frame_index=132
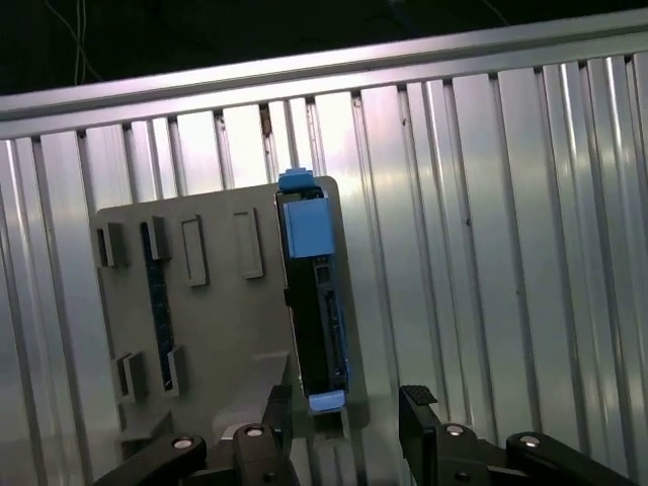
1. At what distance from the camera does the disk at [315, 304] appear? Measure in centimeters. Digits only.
19.2
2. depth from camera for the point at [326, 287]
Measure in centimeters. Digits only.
19.2
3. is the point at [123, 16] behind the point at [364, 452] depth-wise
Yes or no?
Yes.
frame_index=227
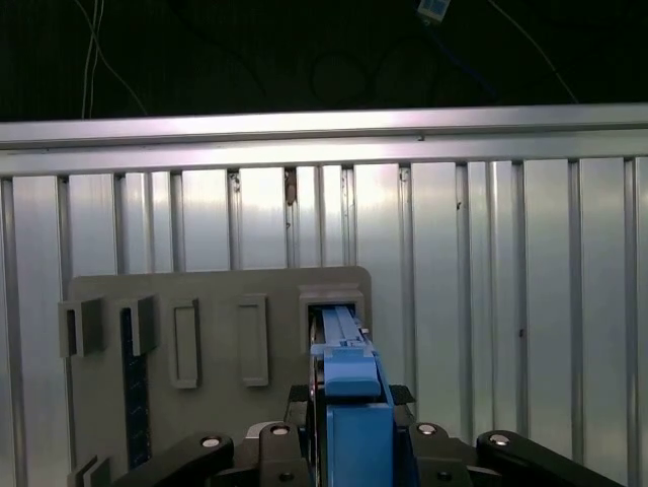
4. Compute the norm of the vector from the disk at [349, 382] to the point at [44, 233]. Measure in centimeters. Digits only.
26.2
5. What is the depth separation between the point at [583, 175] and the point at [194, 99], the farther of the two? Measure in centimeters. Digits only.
84.2
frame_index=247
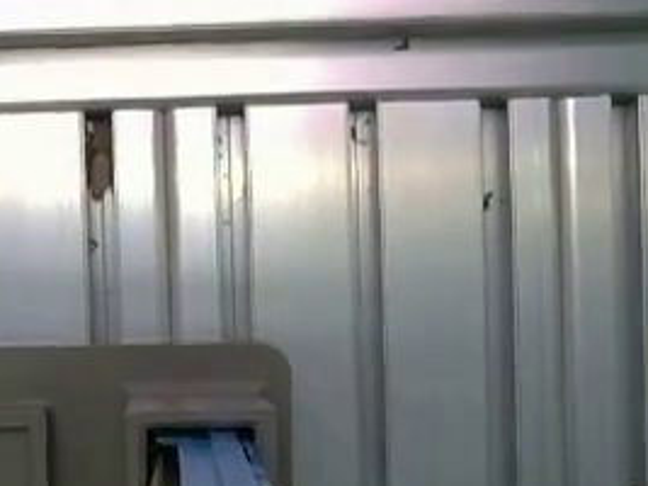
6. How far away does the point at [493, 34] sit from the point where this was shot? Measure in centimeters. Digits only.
30.8
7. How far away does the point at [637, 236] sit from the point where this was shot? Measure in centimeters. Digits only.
31.6
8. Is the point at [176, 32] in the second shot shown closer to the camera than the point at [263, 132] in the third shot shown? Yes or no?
No.
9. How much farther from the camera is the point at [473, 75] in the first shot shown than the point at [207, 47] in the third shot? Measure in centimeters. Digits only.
5.3
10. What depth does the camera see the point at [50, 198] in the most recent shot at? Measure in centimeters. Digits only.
28.5
